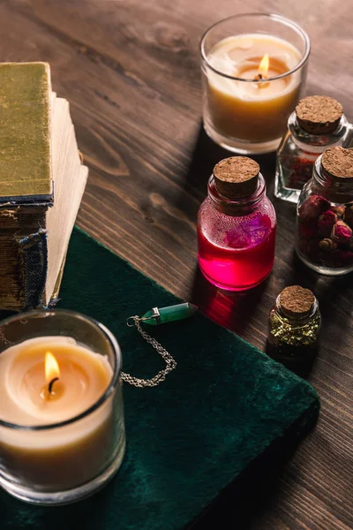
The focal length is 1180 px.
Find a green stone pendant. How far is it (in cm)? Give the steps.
Position in the image: (168, 314)
Edge pixels: (139, 320), (197, 307)
Apparent size = sqrt((197 - 139)**2 + (320 - 307)**2) = 59 px
Actual size ~ 3.6 cm
Depth = focal length * actual size / apparent size = 1180 * 3.6 / 59 = 72.0 cm
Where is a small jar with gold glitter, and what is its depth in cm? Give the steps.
Position in the image: (294, 326)
Edge pixels: (289, 367), (298, 285)
Apparent size = sqrt((298 - 289)**2 + (367 - 285)**2) = 82 px
Actual size ~ 4.8 cm
Depth = focal length * actual size / apparent size = 1180 * 4.8 / 82 = 69.1 cm
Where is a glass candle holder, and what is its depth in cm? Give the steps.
Position in the image: (251, 80)
Edge pixels: (237, 151), (264, 15)
Apparent size = sqrt((264 - 237)**2 + (151 - 15)**2) = 139 px
Actual size ~ 9.6 cm
Depth = focal length * actual size / apparent size = 1180 * 9.6 / 139 = 81.5 cm
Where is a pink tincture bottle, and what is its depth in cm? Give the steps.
Position in the image: (236, 225)
Edge pixels: (235, 289), (236, 156)
Apparent size = sqrt((236 - 235)**2 + (289 - 156)**2) = 133 px
Actual size ~ 8.1 cm
Depth = focal length * actual size / apparent size = 1180 * 8.1 / 133 = 71.9 cm
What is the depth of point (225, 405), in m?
0.680
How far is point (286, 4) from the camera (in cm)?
94.0
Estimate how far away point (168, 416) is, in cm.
67.7
